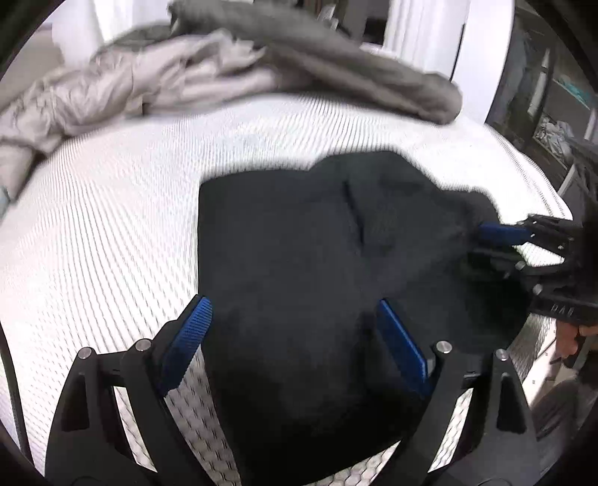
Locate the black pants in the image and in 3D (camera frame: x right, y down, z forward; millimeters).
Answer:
(317, 261), at (19, 18, 177)

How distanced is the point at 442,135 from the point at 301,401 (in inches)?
27.65

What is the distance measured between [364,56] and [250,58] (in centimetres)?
28.8

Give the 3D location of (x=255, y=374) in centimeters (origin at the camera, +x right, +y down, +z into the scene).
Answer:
(-2.2, 8.0, 12.1)

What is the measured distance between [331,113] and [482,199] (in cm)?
41.4

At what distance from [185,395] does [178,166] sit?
0.31 m

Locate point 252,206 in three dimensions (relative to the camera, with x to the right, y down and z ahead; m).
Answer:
(-0.038, -0.030, 0.216)

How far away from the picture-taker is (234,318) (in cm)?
14.5

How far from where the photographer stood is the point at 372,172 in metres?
0.27

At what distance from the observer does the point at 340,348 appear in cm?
13.2

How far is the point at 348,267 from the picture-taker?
17.5 cm

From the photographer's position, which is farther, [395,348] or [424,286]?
[424,286]

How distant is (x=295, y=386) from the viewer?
0.379 feet

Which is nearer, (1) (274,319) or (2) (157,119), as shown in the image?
(1) (274,319)

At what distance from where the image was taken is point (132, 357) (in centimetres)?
6.3

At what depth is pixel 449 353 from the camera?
2.68 inches

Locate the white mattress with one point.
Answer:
(111,224)

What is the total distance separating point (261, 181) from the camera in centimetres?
24.0

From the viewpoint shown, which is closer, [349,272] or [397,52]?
[349,272]
